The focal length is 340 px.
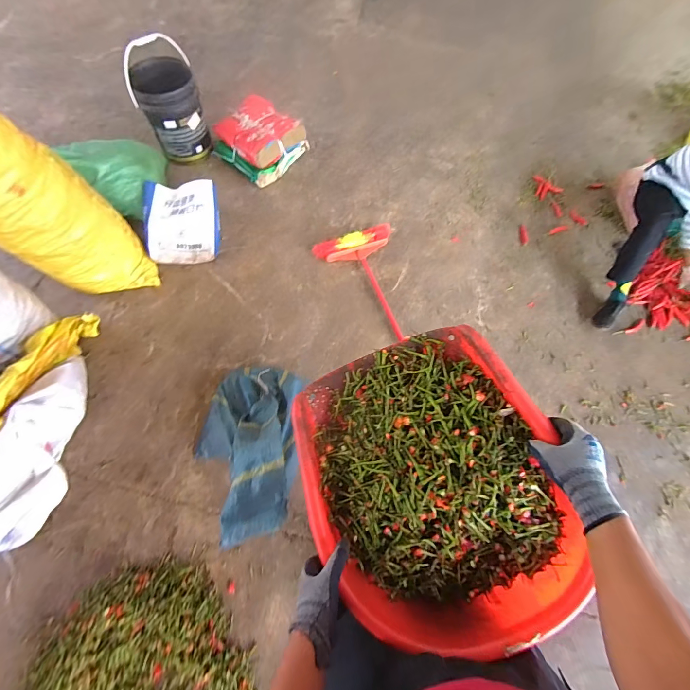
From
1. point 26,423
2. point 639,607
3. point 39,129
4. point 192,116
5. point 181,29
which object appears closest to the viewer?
point 639,607

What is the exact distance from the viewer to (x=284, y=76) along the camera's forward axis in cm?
204.3

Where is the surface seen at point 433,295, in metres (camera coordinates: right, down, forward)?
(0.411, -0.228, 1.566)

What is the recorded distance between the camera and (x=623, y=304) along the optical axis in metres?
1.50

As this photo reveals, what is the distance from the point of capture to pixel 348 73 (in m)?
2.10

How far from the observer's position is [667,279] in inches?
61.57

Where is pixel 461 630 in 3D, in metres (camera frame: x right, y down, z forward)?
(0.179, 0.438, 0.515)

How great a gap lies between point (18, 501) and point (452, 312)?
1690mm

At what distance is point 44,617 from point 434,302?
1.75m

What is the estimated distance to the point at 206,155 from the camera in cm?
183.6

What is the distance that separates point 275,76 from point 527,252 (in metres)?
1.78

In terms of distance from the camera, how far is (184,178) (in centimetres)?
182.2

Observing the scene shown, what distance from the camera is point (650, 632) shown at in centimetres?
34.4

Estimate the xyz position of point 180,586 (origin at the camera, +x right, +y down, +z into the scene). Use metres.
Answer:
(-0.513, 0.755, 1.059)

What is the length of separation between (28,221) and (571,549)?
164.4cm

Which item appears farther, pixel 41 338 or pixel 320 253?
pixel 320 253

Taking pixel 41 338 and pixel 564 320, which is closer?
pixel 41 338

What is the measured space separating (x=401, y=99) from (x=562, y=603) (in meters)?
2.39

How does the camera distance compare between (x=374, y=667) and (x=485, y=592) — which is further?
(x=485, y=592)

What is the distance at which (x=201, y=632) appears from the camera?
1.01 metres

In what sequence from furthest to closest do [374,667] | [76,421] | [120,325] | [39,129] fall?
[39,129], [120,325], [76,421], [374,667]

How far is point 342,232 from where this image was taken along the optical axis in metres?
1.74

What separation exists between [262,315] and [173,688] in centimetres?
123.4
